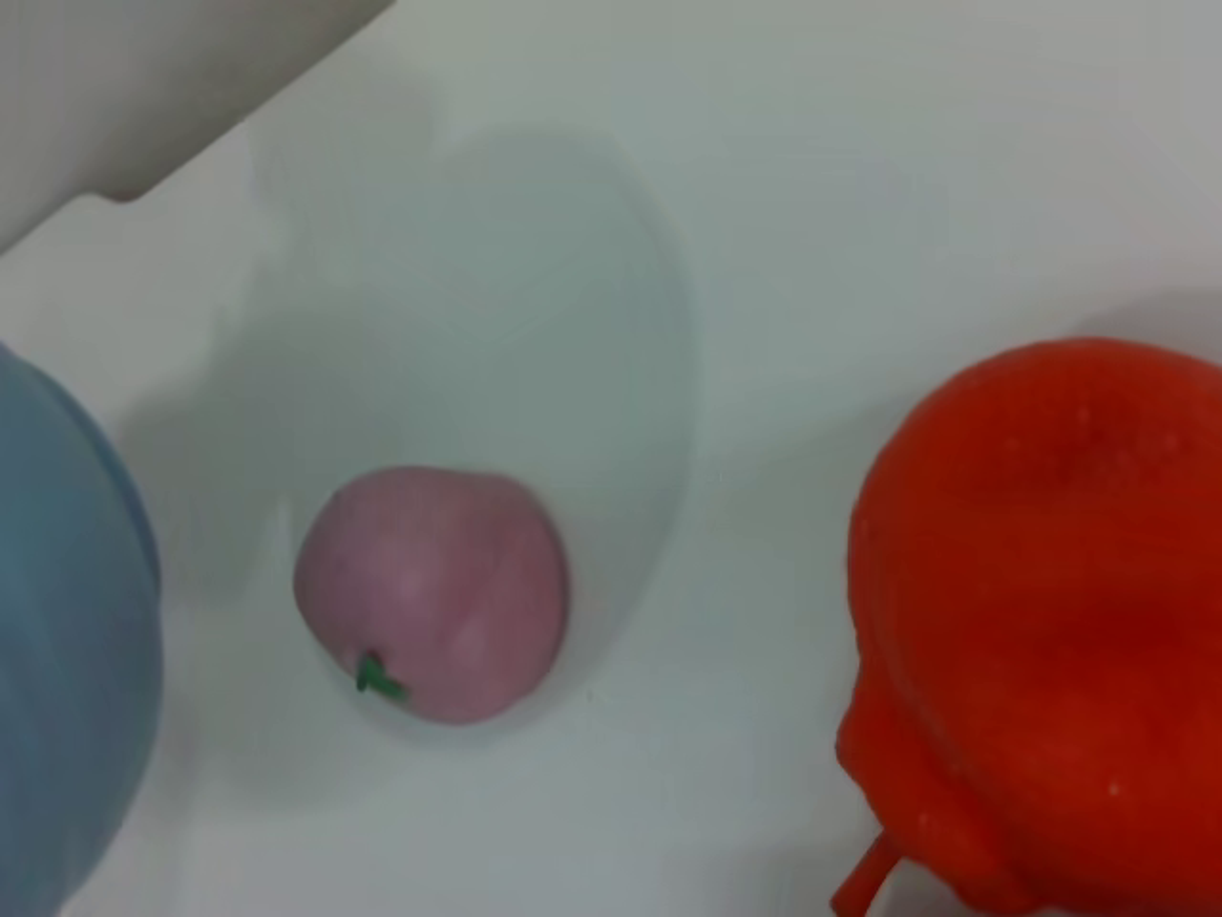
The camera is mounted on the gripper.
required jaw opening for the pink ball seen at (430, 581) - 6.3 cm
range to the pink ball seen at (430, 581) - 25.1 cm
